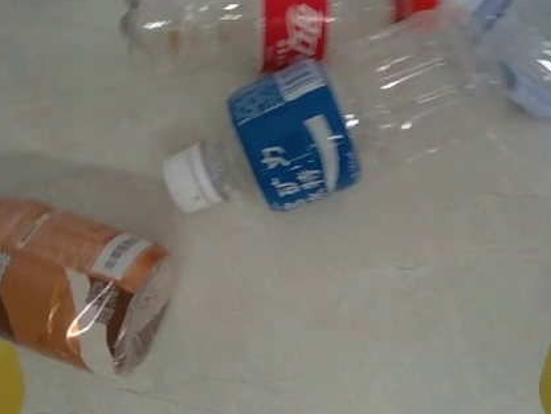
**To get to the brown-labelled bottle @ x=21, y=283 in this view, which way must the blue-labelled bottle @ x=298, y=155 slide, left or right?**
left

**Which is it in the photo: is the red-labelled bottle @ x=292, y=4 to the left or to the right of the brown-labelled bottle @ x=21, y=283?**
right

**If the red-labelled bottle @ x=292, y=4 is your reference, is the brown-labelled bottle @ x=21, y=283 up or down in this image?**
down

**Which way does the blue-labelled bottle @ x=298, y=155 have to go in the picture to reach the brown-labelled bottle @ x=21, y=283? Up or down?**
down

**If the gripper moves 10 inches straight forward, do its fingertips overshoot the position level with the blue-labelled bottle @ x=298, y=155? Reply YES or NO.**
YES

